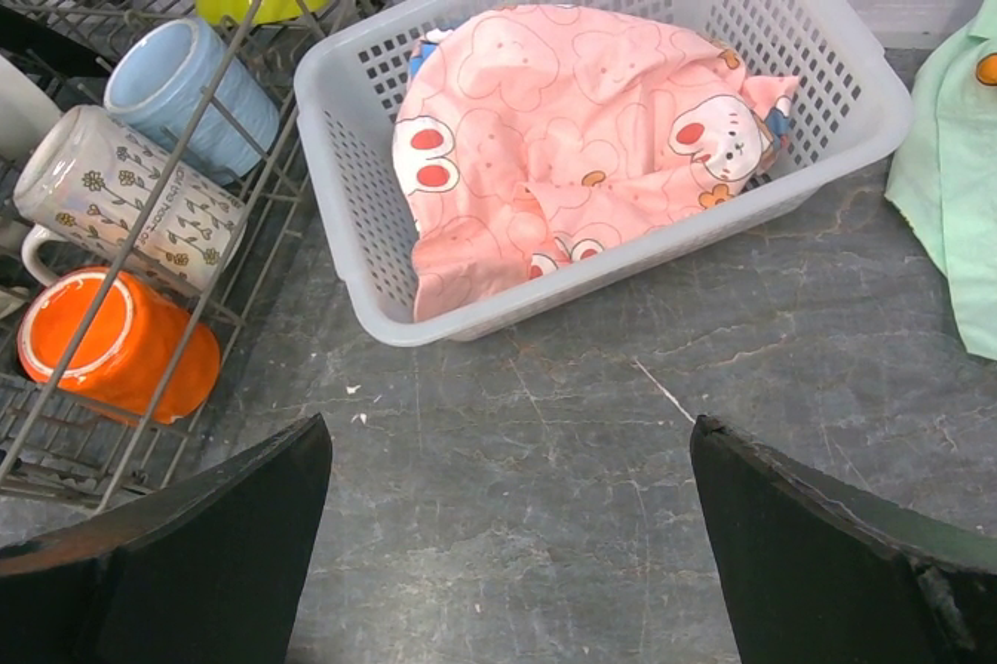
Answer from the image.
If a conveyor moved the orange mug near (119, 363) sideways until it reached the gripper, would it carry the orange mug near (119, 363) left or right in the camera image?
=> right
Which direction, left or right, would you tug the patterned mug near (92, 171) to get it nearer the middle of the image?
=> right
